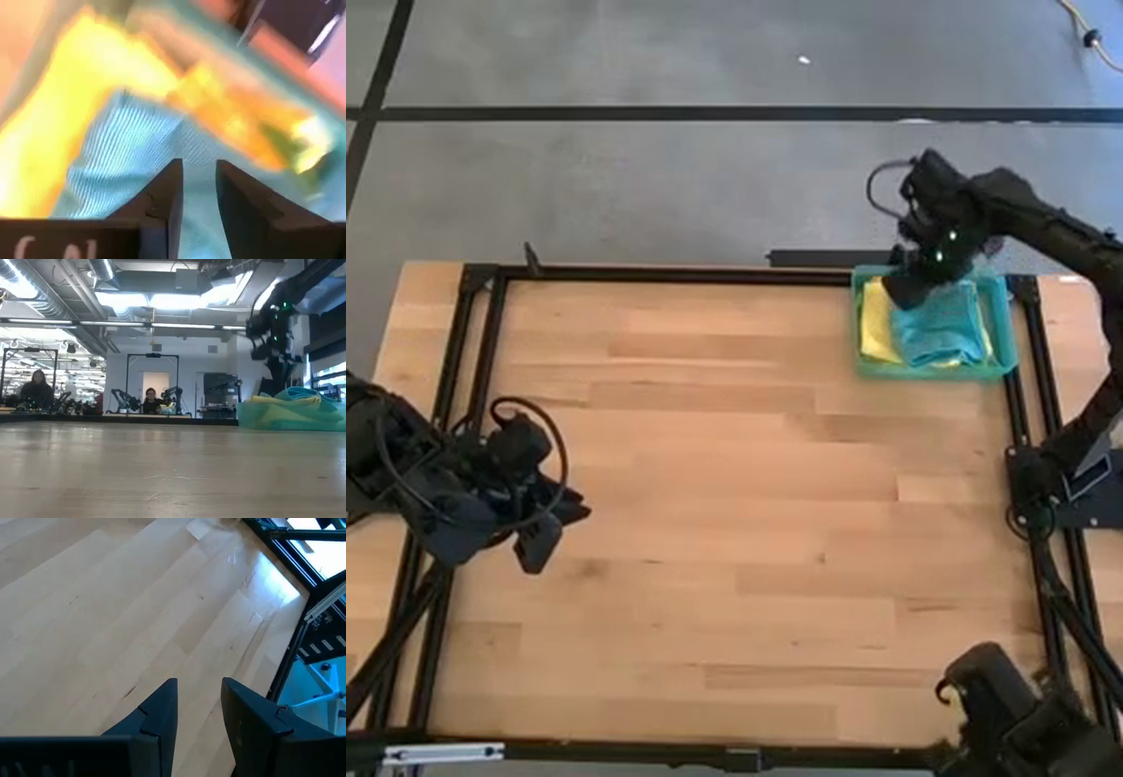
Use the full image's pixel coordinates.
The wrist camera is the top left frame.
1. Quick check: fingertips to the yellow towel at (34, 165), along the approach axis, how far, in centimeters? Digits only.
2.9
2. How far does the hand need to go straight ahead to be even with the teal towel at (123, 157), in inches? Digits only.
1.2
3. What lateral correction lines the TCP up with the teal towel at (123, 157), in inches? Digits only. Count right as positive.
-1.6
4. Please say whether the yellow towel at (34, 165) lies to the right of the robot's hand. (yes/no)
no
